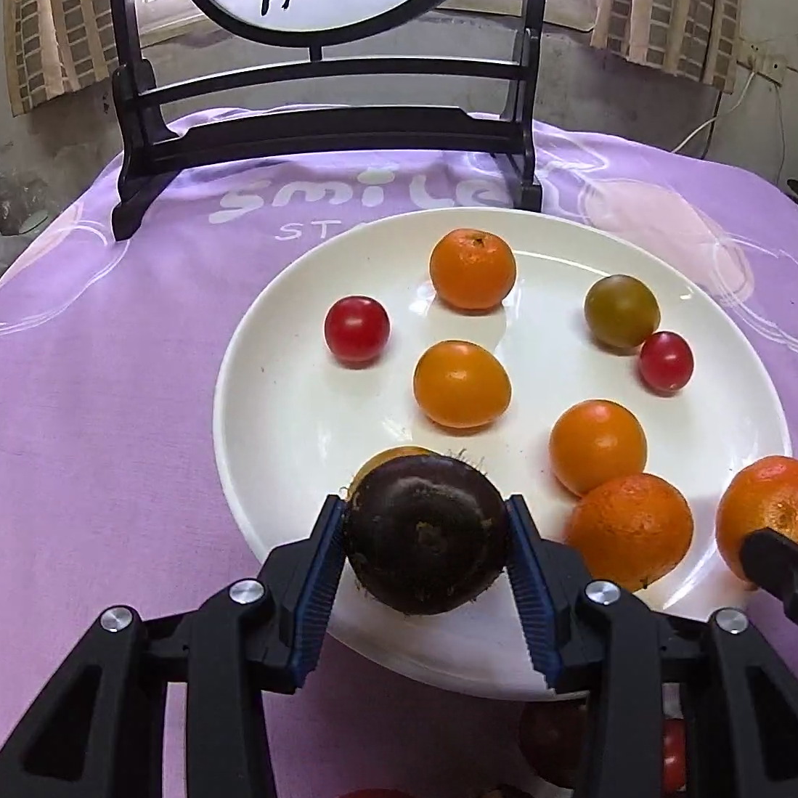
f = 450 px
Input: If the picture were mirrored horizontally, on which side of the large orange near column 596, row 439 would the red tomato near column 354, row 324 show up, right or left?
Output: right
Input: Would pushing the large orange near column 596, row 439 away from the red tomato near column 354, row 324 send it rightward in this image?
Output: yes
